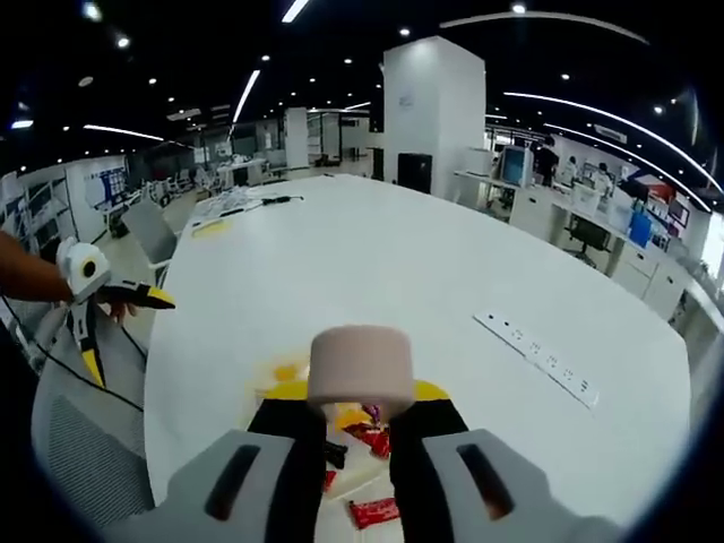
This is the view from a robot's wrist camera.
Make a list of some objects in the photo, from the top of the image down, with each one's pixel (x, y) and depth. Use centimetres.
black speaker: [378, 153]; 340.2 cm
black speaker: [414, 170]; 256.3 cm
white cabinet: [532, 212]; 171.4 cm
yellow sticky note: [213, 227]; 84.0 cm
white power strip: [534, 351]; 31.2 cm
red snack packet: [380, 447]; 20.4 cm

